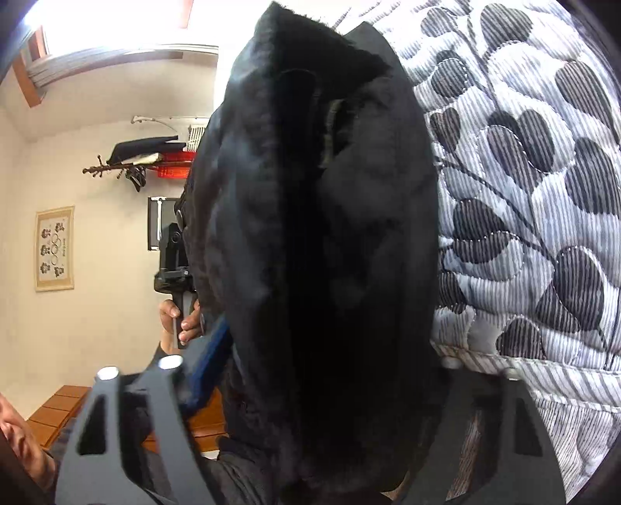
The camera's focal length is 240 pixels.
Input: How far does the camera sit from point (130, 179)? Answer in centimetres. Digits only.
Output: 173.9
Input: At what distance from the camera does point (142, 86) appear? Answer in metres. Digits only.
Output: 1.492
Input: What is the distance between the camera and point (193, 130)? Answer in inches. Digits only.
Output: 84.8
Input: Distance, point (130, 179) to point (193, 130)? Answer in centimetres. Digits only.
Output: 89.0
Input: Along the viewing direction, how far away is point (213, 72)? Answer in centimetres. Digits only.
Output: 172.9
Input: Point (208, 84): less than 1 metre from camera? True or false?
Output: false
